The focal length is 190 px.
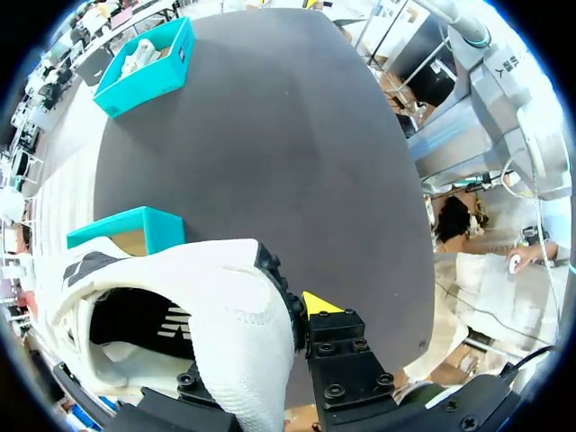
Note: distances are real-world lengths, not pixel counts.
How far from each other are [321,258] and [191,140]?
0.42 metres

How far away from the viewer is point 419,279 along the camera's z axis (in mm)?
428

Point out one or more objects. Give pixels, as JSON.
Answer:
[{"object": "shoe", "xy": [225, 315]}]

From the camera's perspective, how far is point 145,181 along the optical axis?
0.38 metres

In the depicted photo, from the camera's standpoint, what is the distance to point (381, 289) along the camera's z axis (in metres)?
0.41

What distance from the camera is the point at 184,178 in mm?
387

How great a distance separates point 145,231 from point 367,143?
533 mm

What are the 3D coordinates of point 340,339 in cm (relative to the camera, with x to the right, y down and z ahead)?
(2.3, 5.1, 6.7)

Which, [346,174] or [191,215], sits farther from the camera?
[346,174]

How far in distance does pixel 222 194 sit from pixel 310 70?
0.47 meters

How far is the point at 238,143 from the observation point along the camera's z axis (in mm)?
410

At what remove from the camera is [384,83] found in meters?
1.42

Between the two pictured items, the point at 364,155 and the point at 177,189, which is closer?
the point at 177,189

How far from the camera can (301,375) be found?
1.205 feet

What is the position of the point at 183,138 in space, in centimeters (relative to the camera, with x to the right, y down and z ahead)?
(-25.9, -20.7, 39.6)

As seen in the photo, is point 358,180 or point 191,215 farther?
point 358,180

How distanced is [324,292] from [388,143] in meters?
0.44

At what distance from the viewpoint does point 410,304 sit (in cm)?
41.7
